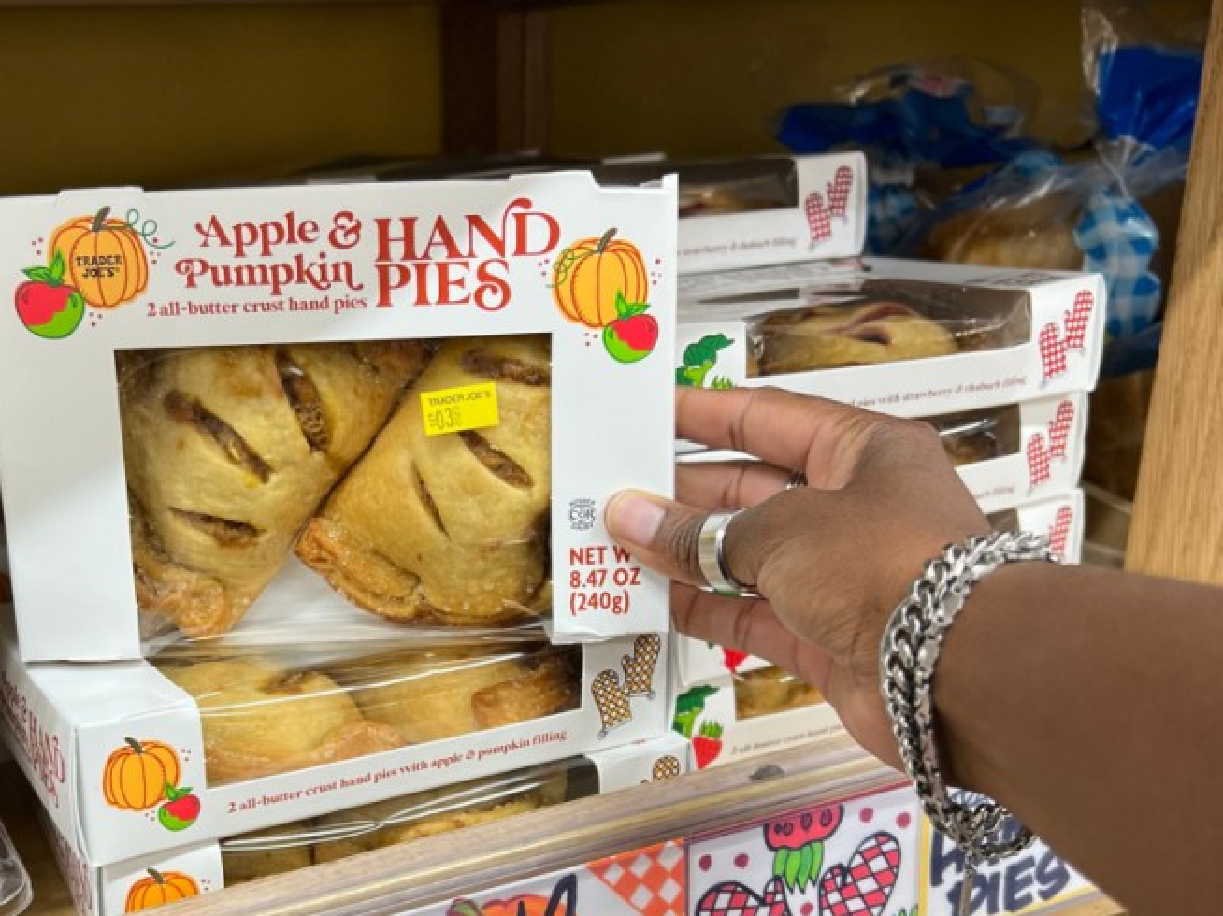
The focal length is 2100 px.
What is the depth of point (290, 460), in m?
0.531
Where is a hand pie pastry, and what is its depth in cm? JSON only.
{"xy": [242, 460], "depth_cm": 52.6}
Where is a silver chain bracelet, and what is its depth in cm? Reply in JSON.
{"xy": [920, 679], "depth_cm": 48.2}
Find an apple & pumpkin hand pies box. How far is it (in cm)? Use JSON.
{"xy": [324, 410], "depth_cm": 53.2}
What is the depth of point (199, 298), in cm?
51.0
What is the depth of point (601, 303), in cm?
52.6
